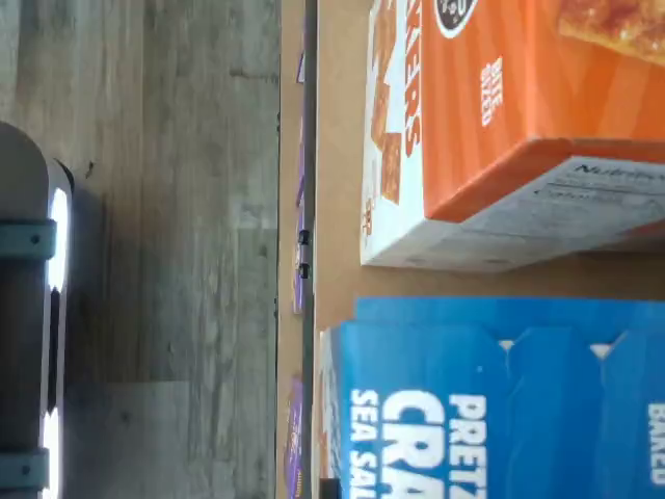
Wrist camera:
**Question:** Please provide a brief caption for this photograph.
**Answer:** Cracker boxes above a wood-look floor

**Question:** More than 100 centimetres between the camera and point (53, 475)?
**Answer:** No

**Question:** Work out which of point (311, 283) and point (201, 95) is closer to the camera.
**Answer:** Point (311, 283)

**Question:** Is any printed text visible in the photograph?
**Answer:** Yes, printed text is visible in the photograph.

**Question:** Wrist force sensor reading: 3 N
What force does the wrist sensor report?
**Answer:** The wrist sensor reports a force of 3 N.

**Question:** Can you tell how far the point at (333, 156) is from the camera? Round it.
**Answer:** Around 33 centimetres

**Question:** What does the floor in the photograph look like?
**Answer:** Greyish-brown wood planks

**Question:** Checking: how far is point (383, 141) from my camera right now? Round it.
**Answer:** Around 26 centimetres

